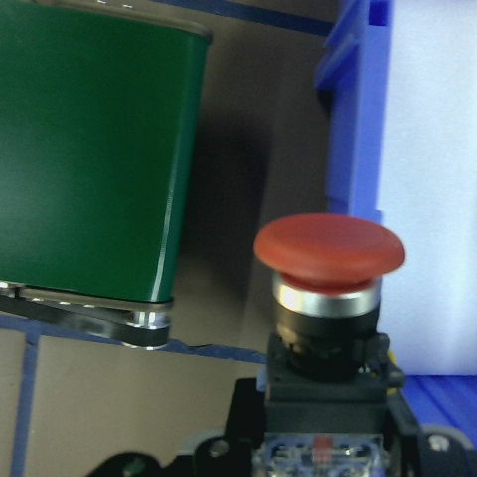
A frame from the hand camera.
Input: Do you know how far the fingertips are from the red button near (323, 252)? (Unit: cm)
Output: about 7 cm
